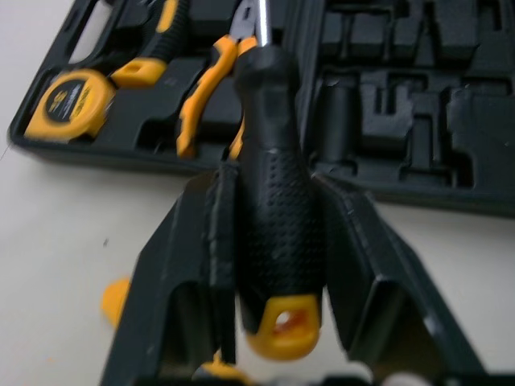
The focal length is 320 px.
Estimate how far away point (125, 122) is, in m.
0.22
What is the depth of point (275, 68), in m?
0.09
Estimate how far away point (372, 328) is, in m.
0.06
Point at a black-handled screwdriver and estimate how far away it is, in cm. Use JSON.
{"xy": [282, 277], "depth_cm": 7.3}
